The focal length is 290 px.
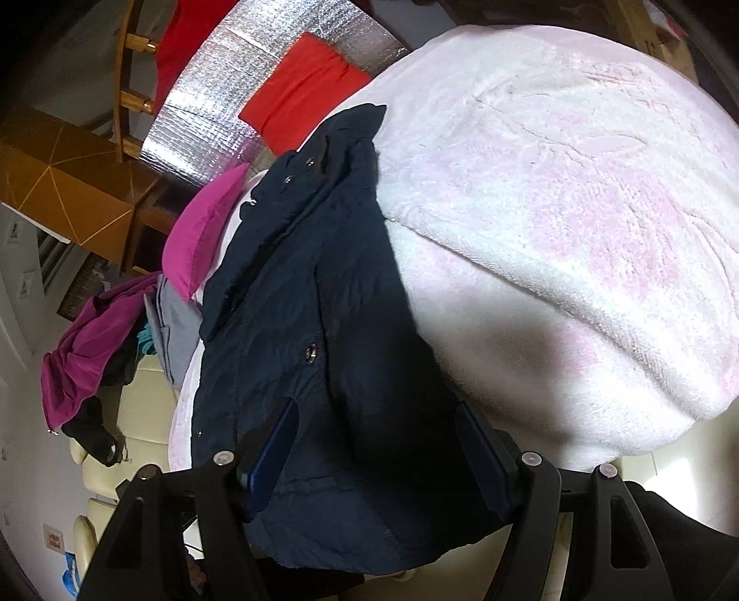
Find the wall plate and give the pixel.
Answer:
(54,539)

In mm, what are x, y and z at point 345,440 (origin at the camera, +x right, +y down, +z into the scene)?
(-17, 66, 152)

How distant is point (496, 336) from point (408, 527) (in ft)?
0.358

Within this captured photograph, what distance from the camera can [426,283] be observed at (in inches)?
6.86

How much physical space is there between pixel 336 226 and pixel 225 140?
105.2 cm

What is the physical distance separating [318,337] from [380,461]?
0.097 m

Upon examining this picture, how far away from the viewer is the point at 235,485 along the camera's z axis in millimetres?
65

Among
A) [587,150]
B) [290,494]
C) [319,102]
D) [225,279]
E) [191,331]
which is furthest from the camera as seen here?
[191,331]

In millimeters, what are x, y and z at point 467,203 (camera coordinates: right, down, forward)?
(64, -84, 176)

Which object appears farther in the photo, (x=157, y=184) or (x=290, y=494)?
(x=157, y=184)

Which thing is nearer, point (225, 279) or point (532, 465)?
point (532, 465)

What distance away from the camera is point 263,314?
0.952 ft

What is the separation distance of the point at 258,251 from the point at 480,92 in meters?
0.333

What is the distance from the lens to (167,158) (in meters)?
0.804

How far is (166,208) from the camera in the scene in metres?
0.882

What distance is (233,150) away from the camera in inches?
34.99

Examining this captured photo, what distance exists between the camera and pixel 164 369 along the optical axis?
0.764 metres

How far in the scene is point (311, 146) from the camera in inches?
13.17
